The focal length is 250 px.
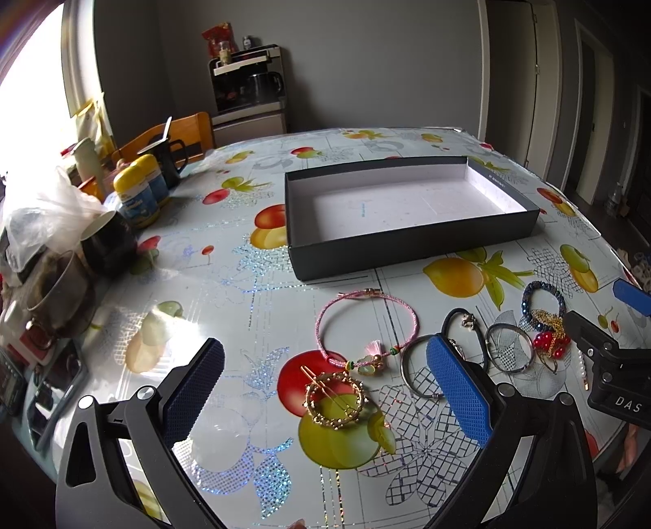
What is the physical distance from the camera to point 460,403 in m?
0.072

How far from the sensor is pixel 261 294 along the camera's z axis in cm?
22.2

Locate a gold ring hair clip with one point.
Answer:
(335, 400)

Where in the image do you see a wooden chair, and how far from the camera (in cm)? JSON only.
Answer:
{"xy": [173, 134], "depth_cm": 62.7}

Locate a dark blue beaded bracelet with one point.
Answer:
(543, 301)

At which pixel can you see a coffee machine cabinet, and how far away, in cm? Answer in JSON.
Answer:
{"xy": [248, 90], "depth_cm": 105.1}

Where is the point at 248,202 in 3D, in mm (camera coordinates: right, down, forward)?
(-116, -100, 356)

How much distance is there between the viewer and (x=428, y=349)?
0.352ft

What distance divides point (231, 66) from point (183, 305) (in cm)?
131.3

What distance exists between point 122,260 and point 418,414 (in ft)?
1.248

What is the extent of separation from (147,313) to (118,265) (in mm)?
119

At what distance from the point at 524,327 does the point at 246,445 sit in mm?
232

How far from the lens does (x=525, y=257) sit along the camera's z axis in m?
0.217

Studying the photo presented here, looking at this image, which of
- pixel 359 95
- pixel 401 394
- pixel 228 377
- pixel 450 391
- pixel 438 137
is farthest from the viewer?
pixel 359 95

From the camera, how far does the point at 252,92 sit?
1.041 metres

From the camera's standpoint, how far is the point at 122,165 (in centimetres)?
43.8

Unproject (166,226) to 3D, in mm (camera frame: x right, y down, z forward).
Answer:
(-261, -71, 346)

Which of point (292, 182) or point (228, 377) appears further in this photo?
point (292, 182)

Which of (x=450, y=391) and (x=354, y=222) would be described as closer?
(x=450, y=391)

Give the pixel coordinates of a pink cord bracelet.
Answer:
[366,326]

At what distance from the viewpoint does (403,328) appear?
0.181 meters

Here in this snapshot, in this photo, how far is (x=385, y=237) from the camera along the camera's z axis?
205mm

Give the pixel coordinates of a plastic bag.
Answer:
(45, 216)
